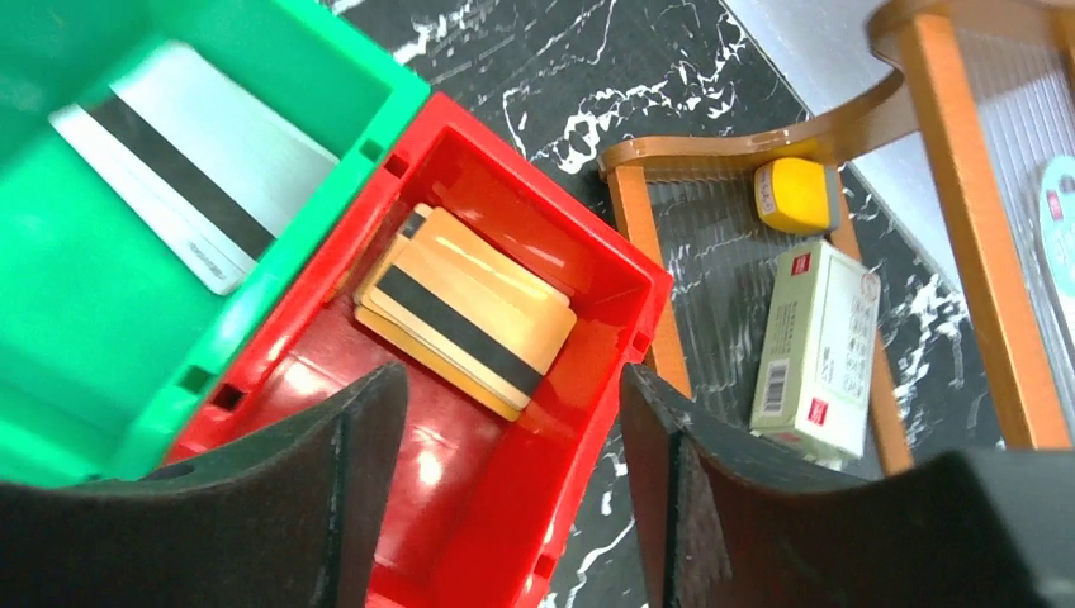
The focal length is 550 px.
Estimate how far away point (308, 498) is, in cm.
8.8
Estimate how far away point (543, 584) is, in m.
0.187
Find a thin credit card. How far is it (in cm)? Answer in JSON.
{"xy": [222, 164], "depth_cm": 22.3}
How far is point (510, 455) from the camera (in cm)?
24.2
